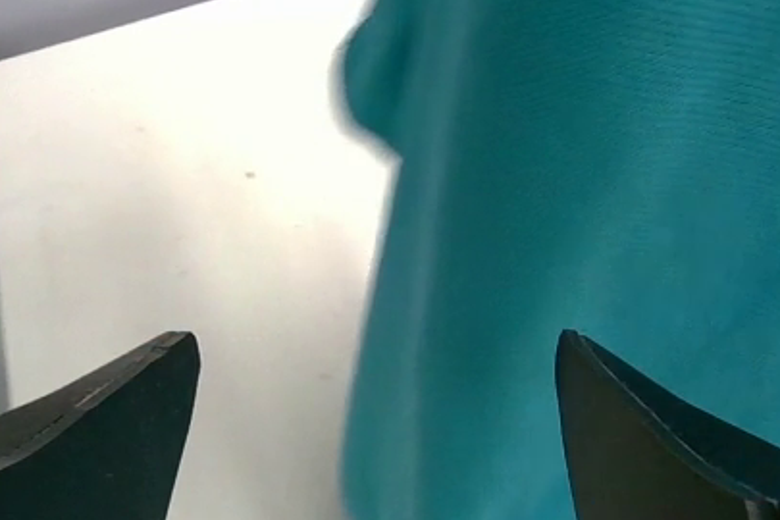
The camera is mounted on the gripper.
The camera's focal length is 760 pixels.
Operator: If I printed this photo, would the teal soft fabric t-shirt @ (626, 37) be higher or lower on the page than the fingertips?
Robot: higher
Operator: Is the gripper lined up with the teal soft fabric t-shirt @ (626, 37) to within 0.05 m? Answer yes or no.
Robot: no
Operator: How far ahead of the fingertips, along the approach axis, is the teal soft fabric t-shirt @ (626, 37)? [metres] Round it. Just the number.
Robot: 0.06
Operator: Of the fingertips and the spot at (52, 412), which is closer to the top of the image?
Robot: the fingertips
